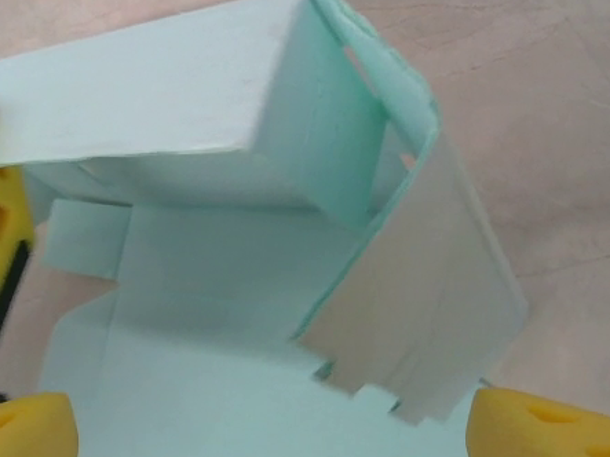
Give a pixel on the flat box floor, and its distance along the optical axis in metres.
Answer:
(227,435), 0.203 metres

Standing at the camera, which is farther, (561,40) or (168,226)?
(168,226)

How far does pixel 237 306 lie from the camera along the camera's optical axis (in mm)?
215

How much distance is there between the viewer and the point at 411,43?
208mm

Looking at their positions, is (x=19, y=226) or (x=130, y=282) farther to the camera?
(x=130, y=282)

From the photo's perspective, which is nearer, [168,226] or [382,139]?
[382,139]

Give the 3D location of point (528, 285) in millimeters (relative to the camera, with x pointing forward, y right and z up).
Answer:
(168, 67, -17)

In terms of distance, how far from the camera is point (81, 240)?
0.272 meters

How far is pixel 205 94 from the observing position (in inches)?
4.13

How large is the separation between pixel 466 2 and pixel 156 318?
0.583 feet

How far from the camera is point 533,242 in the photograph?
0.170m

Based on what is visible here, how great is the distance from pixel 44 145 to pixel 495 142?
13.8 centimetres

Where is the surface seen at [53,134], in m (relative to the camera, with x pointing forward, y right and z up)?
(0.126, -0.061, 0.023)

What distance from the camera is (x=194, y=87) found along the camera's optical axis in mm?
107

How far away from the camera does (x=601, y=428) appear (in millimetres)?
77

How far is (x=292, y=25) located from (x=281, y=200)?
105 mm

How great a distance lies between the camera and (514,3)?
0.630 ft
